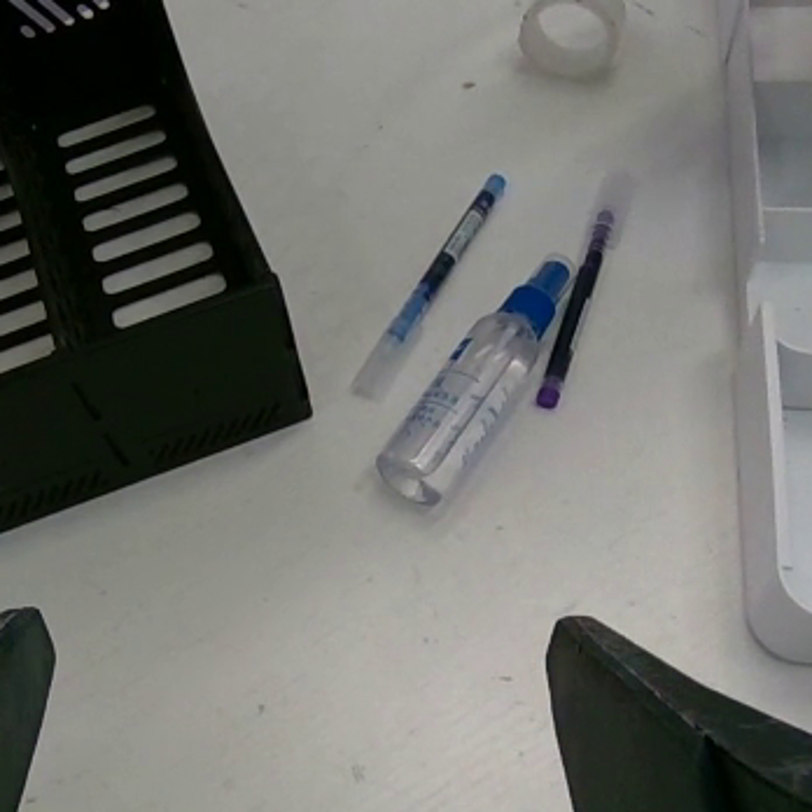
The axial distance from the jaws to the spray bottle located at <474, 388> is twenty centimetres.
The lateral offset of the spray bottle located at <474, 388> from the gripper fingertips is six centimetres right.
